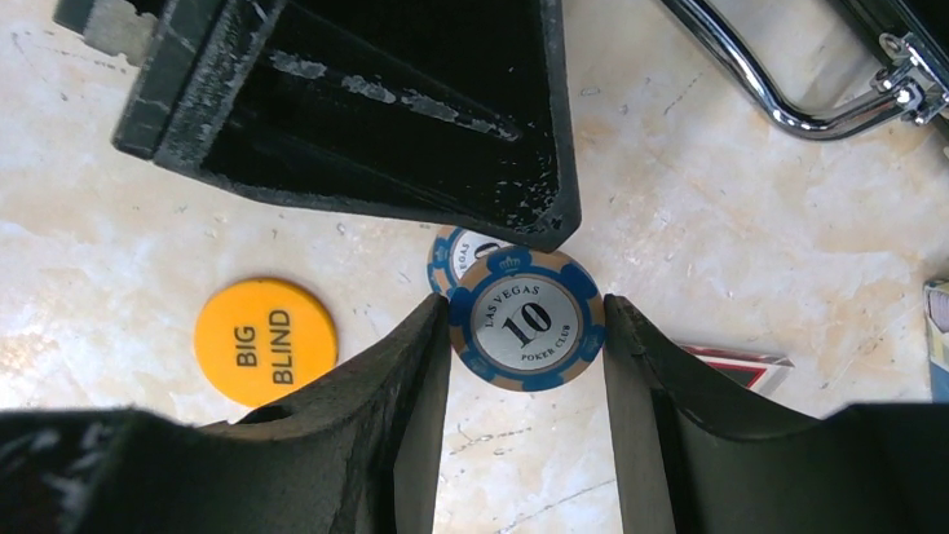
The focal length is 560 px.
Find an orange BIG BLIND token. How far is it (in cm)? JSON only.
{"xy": [264, 332], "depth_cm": 19.4}
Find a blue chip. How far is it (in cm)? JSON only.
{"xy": [526, 310], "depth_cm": 14.0}
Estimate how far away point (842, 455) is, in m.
0.041
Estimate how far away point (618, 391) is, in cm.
12.6
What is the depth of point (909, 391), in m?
0.217
